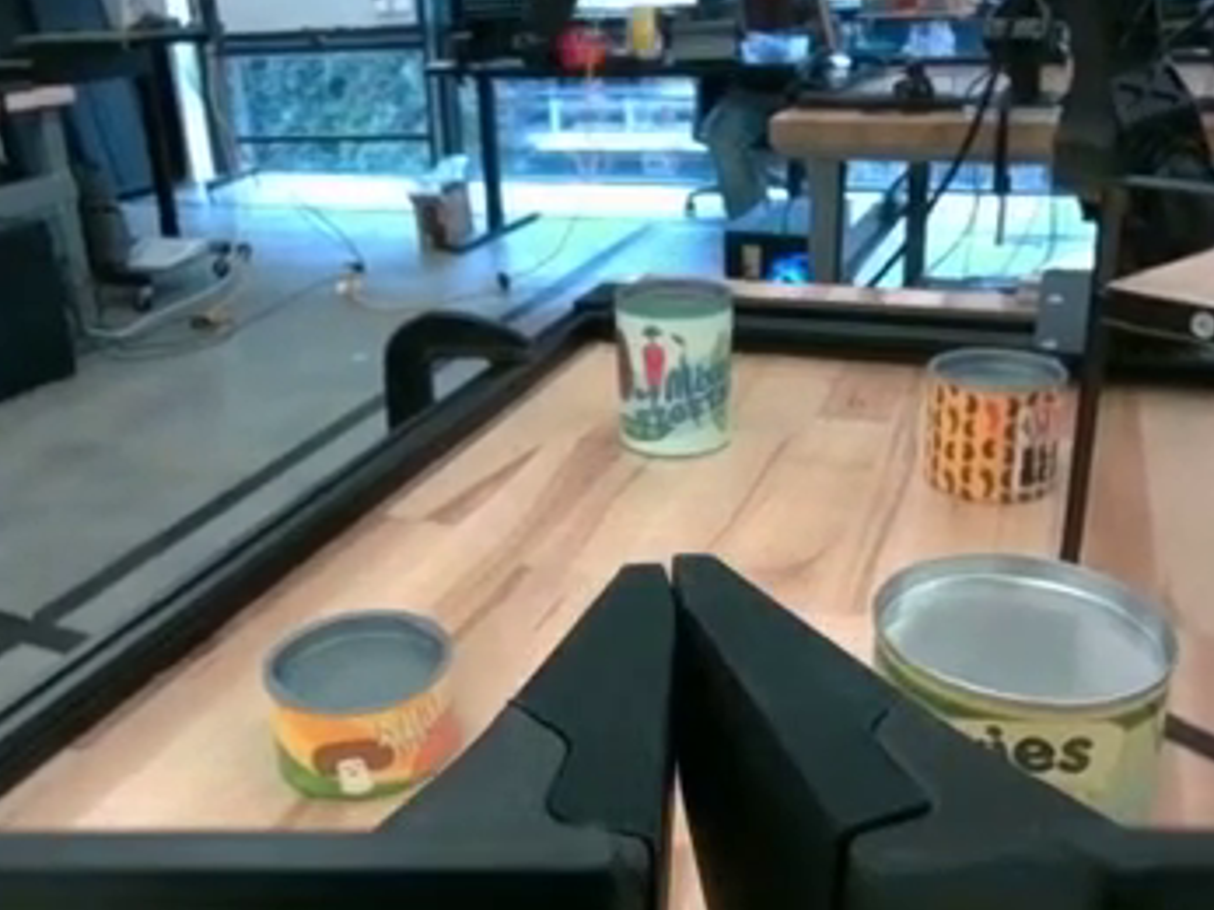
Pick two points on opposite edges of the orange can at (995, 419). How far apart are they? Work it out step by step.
Real size ~ 7.6 cm
Edges: (995, 351), (995, 502)
Size in pixels = 502 - 351 = 151 px
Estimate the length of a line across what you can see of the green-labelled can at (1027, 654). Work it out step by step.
Real size ~ 6.8 cm
Edges: (887, 582), (1164, 725)
Size in pixels = sqrt((1164 - 887)**2 + (725 - 582)**2) = 312 px
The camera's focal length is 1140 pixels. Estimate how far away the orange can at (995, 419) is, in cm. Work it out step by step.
Depth = focal length * real size / size in pixels = 1140 * 7.6 / 151 = 57.4 cm
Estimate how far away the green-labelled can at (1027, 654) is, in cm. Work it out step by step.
Depth = focal length * real size / size in pixels = 1140 * 6.8 / 312 = 24.8 cm
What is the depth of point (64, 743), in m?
0.395
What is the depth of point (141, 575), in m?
2.157
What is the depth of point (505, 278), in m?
3.907
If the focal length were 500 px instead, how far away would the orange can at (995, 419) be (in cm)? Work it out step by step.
Depth = focal length * real size / size in pixels = 500 * 7.6 / 151 = 25.2 cm
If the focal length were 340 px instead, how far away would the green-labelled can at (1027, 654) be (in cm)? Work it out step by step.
Depth = focal length * real size / size in pixels = 340 * 6.8 / 312 = 7.4 cm
